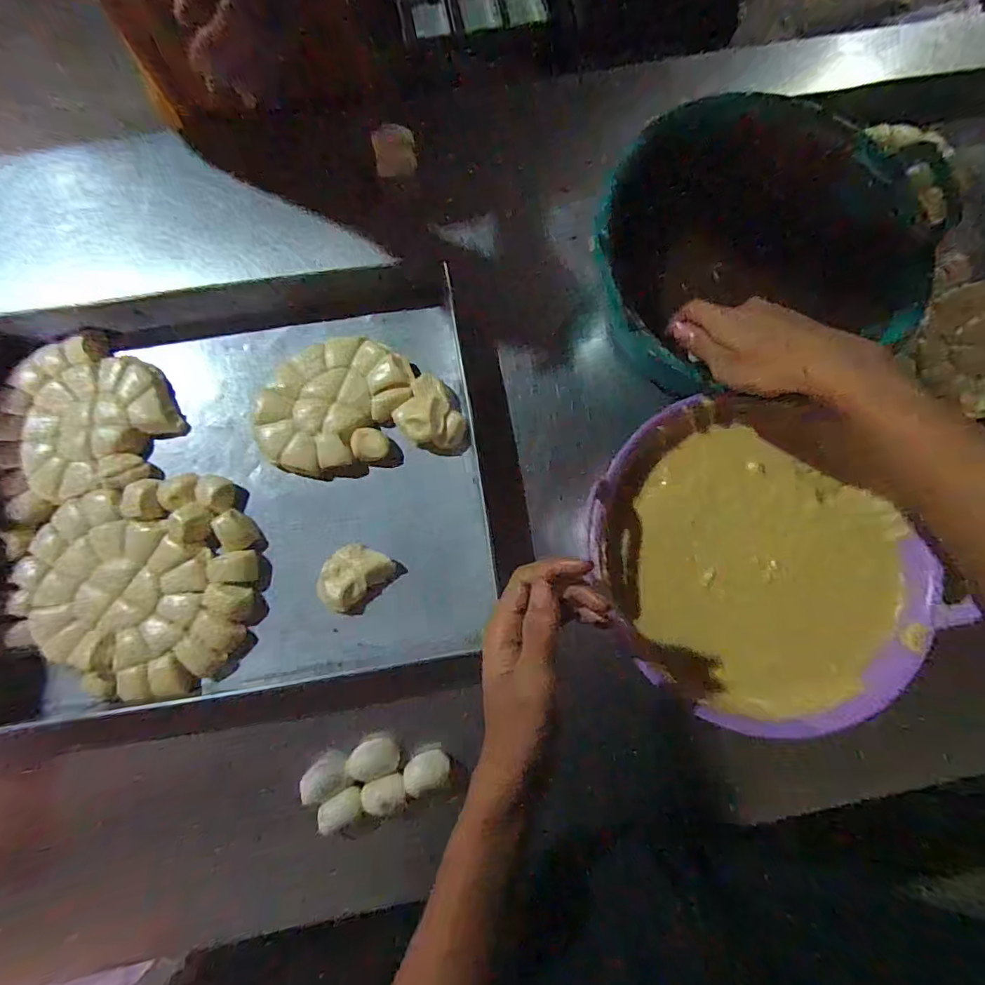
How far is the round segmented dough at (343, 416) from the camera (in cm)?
54.7
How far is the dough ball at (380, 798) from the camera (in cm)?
47.2
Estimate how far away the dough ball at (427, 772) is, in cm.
47.7
